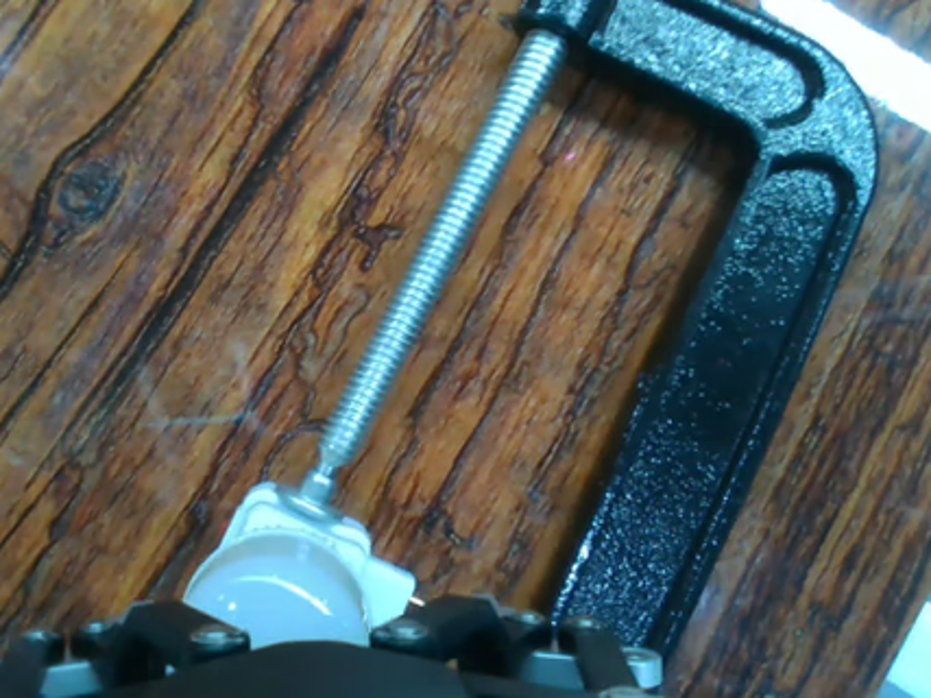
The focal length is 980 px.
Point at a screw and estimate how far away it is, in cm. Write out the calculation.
Location: (543, 46)
Edge pixels: (314, 500), (551, 35)
Apparent size = √((551 - 314)² + (500 - 35)²) = 522 px
Actual size ≈ 17.1 cm
Distance from the camera = focal length · actual size / apparent size = 980 · 17.1 / 522 = 32.1 cm
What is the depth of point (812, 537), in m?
0.337
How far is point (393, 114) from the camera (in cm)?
34.6
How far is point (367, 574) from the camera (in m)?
0.322
